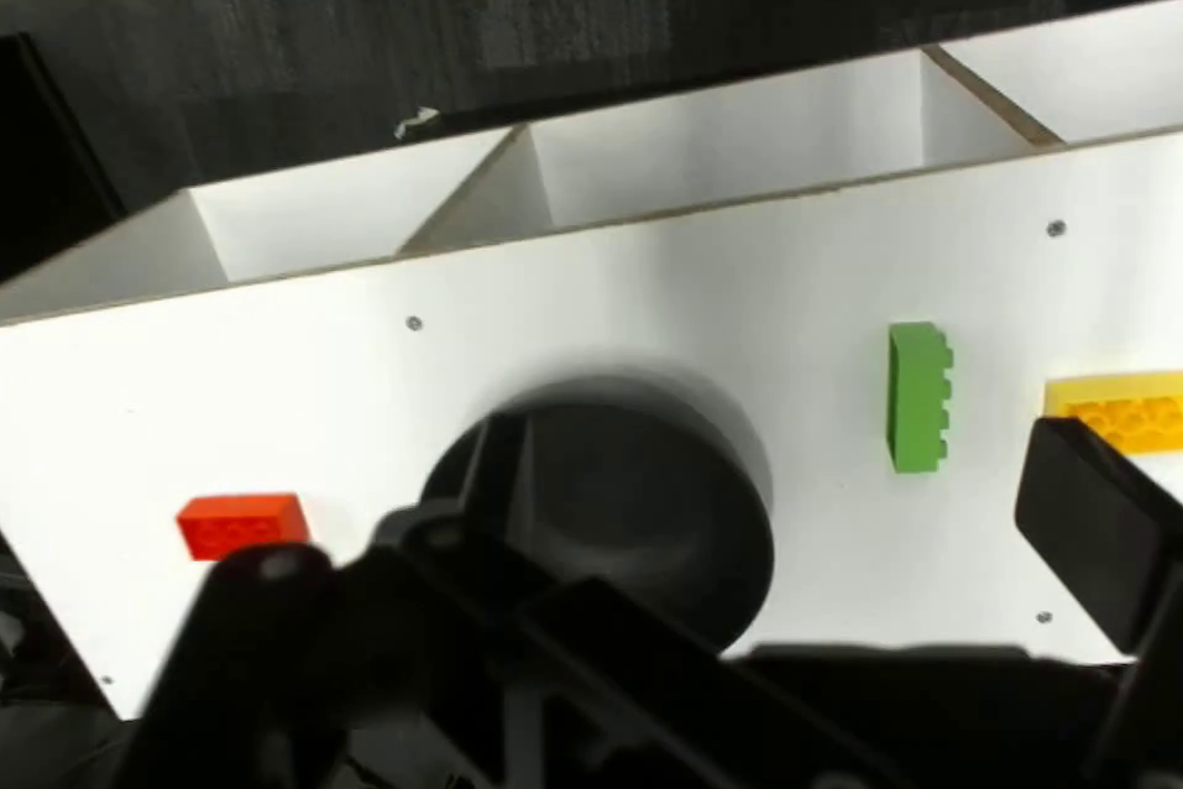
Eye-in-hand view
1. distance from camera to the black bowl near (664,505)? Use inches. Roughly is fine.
About 18 in.
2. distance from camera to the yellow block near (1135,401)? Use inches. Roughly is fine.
About 16 in.
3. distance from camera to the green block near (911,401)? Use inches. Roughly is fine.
About 16 in.
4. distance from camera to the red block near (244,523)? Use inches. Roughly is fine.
About 20 in.
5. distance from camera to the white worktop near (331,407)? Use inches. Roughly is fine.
About 19 in.
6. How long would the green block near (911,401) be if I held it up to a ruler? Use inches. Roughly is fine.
About 3 in.
